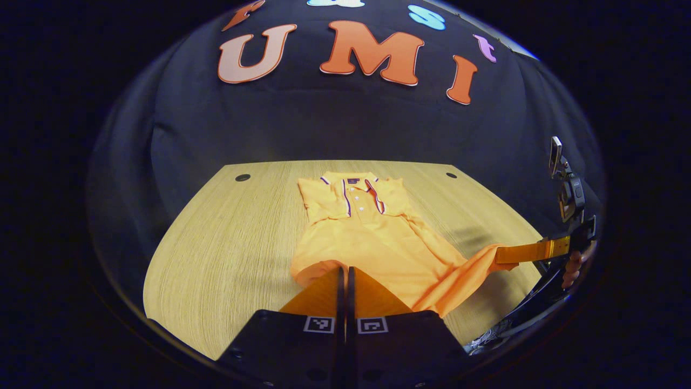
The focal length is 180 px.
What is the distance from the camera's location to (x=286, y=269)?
0.871 ft

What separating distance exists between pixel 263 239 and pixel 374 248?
0.23 meters

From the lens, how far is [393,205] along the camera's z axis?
17.22 inches

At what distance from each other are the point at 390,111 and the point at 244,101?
57.1cm

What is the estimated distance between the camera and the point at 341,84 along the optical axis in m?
0.49

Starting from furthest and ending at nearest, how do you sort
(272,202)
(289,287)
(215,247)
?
(272,202)
(215,247)
(289,287)

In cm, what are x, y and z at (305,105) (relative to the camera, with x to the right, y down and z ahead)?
(-14.4, -39.0, 53.7)

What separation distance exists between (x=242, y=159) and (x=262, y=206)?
38.0cm

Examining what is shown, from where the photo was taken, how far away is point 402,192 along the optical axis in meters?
0.49

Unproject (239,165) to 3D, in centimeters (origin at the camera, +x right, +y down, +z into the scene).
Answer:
(-46.5, -17.1, 64.7)

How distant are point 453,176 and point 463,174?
0.12 metres

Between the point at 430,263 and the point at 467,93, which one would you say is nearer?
the point at 430,263

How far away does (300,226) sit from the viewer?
1.204 ft

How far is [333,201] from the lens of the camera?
443 millimetres

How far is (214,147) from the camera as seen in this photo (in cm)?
54.7

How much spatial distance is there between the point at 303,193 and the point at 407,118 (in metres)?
0.54

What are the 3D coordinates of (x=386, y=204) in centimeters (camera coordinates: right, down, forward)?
(10.6, 1.5, 43.8)

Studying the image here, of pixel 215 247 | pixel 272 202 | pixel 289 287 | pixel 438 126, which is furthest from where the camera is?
pixel 438 126

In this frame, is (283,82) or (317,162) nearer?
(283,82)

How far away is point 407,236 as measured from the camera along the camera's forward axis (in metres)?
0.34

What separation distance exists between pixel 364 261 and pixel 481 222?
38.1cm

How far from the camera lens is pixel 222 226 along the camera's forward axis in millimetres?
333

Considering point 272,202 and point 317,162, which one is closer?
point 272,202
